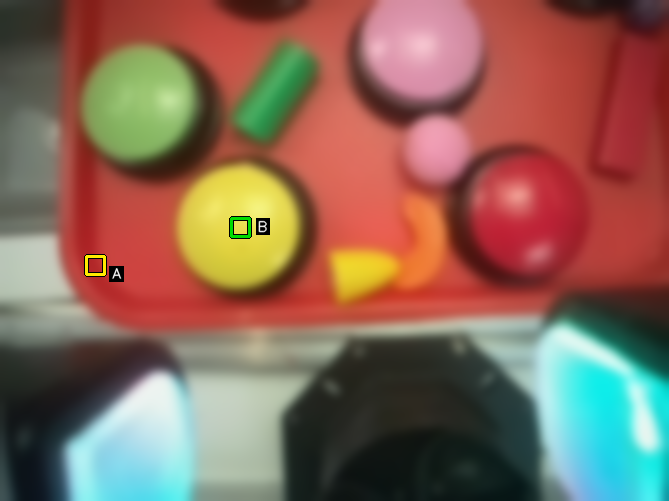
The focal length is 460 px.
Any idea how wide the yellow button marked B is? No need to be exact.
7 cm

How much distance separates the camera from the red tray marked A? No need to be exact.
29 cm

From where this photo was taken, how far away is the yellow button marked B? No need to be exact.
26 cm

